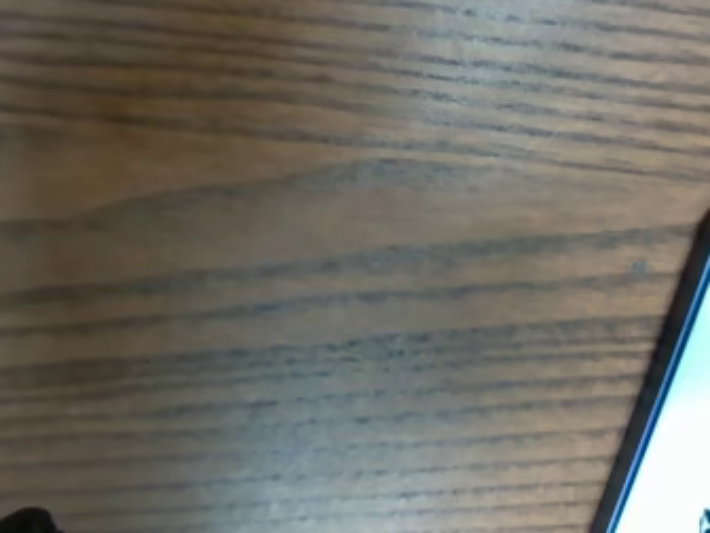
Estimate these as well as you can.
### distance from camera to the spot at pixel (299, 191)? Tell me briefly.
Somewhere near 14.6 centimetres.

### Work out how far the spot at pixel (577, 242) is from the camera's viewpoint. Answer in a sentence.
I'd estimate 15.2 centimetres.

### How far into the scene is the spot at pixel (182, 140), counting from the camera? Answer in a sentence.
That's 14.2 centimetres.

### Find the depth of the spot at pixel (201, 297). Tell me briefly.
15.3 centimetres.

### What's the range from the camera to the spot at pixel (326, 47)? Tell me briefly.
Depth: 13.7 centimetres.

